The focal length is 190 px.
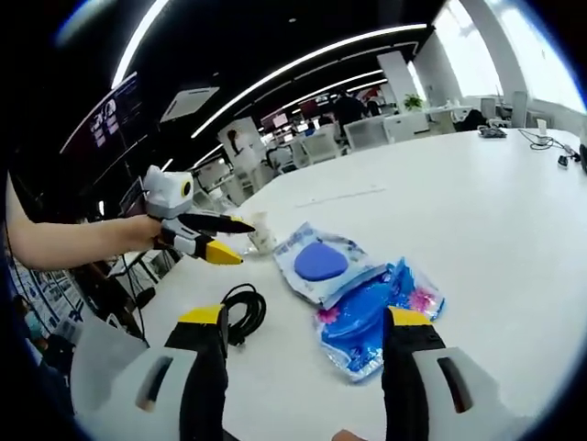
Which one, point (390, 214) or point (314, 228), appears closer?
point (390, 214)

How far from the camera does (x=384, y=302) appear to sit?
180 millimetres

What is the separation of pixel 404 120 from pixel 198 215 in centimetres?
315.1

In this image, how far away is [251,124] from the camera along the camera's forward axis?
16.727 ft

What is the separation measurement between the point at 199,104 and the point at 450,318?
164.74 inches

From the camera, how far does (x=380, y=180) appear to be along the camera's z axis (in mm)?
540

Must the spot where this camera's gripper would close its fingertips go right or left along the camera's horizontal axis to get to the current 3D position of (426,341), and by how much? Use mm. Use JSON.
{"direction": "right", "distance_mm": 40}

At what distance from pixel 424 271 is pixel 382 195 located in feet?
0.905

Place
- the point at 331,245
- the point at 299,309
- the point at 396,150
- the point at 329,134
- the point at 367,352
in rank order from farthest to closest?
1. the point at 329,134
2. the point at 396,150
3. the point at 331,245
4. the point at 299,309
5. the point at 367,352

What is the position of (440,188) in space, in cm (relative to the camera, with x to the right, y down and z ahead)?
(31.8, -8.2, 35.9)

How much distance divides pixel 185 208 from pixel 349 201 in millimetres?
389

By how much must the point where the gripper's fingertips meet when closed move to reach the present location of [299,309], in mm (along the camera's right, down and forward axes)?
(-16, 65, 131)

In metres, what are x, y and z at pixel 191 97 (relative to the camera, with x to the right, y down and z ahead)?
(-1.892, -2.149, 2.358)

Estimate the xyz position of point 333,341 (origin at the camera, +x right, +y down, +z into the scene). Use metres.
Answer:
(0.030, 0.115, 0.165)

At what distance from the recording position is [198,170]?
16.114 feet

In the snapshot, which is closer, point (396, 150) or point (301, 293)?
point (301, 293)

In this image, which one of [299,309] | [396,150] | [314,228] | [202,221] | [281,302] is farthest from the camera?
[396,150]

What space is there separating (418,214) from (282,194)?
23.94 inches

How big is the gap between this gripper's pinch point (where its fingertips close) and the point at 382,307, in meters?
0.092

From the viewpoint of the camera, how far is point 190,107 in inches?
105.48

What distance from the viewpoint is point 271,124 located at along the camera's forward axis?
340.8 cm

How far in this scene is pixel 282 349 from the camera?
20.6cm

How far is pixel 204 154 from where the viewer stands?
4.984 meters

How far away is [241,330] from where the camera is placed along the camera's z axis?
0.242 meters

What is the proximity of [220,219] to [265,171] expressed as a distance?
3.555 m

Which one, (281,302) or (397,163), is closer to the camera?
(281,302)

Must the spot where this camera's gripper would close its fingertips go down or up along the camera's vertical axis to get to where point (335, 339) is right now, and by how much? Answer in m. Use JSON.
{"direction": "down", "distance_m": 0.059}
